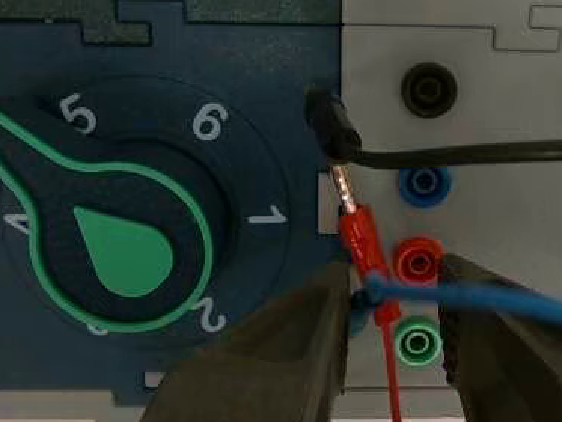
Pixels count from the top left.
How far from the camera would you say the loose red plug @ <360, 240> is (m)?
0.16 m
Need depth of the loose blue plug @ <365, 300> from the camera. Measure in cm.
17 cm
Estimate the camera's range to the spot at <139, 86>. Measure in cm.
16 cm
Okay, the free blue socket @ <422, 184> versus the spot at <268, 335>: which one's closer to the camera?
the spot at <268, 335>
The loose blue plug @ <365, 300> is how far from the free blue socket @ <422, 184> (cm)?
3 cm
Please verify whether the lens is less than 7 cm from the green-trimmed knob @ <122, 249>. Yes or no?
no
